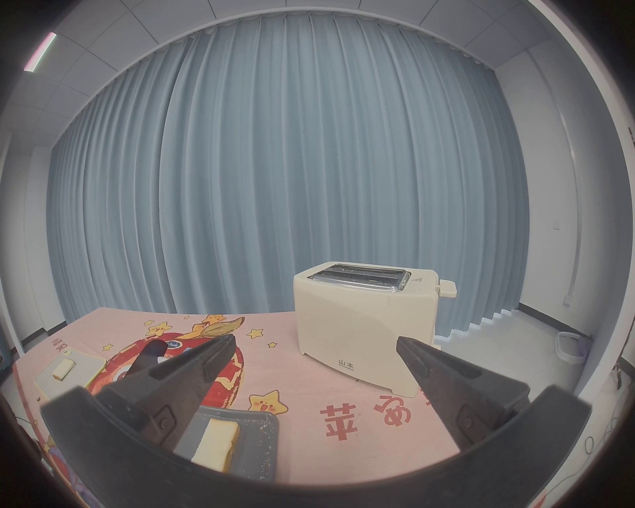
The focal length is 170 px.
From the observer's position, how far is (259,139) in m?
0.84

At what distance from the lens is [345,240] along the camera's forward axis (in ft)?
3.24

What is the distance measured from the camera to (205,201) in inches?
35.53

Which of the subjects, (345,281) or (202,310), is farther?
(202,310)

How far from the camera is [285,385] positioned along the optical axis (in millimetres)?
235

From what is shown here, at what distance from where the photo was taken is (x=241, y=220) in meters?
0.91

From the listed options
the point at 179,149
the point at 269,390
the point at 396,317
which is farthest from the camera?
the point at 179,149

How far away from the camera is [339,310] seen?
0.754 feet

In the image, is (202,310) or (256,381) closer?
(256,381)

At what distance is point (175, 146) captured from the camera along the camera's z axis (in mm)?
785

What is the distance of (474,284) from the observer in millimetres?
1103

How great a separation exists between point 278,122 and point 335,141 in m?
0.35

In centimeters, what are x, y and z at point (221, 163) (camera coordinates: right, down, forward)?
(-54.3, -51.7, 84.0)

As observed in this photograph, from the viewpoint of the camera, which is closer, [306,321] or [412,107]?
[306,321]

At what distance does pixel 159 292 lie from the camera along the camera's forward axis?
3.052ft

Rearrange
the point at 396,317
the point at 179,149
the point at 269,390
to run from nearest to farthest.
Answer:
the point at 396,317
the point at 269,390
the point at 179,149

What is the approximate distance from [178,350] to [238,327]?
161 millimetres

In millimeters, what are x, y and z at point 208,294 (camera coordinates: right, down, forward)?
(-681, 255, 969)

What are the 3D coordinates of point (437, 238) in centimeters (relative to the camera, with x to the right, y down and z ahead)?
(81.7, -10.3, 101.7)

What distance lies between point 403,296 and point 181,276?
3.988 ft

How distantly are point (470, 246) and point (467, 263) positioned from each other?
129mm

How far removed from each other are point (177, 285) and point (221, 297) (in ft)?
1.00

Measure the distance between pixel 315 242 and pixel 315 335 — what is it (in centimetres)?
72.7
